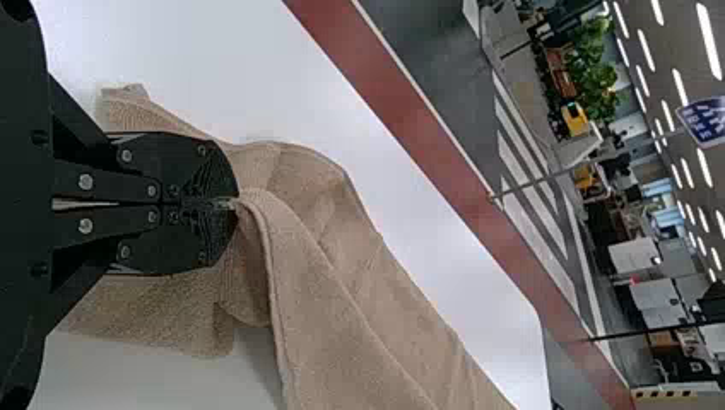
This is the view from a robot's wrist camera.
The point at (117, 385) is how far from the point at (657, 180)? Answer in meters. Reply in plain English. -> Somewhere around 9.12 meters.
Estimate the distance that separates the point at (312, 299) and the point at (204, 110). Answer in meters. Reply in plain English. -> About 0.20 meters apart.
Check if the point at (312, 299) is closer to camera than the point at (683, 192). -> Yes
closest to cam between the point at (324, 26) and the point at (448, 117)? Reply in plain English. -> That would be the point at (324, 26).
Tell me by how much the point at (204, 110) is farther from the camera than the point at (117, 385). Answer in meters. Reply in plain English. -> Something like 0.12 meters.
